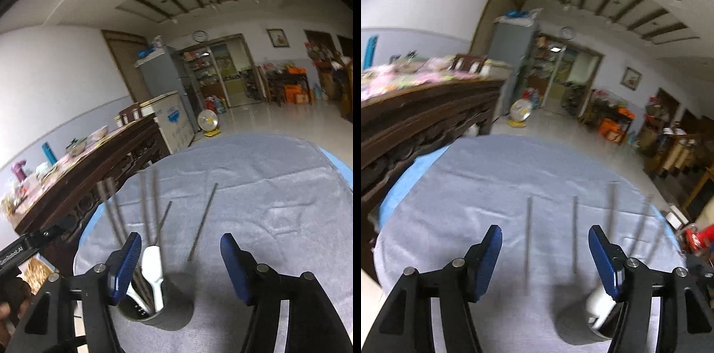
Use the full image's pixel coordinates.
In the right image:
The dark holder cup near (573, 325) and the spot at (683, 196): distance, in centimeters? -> Roughly 292 cm in a straight line.
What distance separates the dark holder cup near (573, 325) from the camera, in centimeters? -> Maybe 20 cm.
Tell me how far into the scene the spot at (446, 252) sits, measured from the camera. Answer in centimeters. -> 25 cm from the camera.
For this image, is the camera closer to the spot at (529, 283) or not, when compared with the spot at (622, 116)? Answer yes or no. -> Yes
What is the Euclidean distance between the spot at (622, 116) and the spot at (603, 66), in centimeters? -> roughly 146 cm
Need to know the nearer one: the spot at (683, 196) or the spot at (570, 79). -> The spot at (683, 196) is closer.
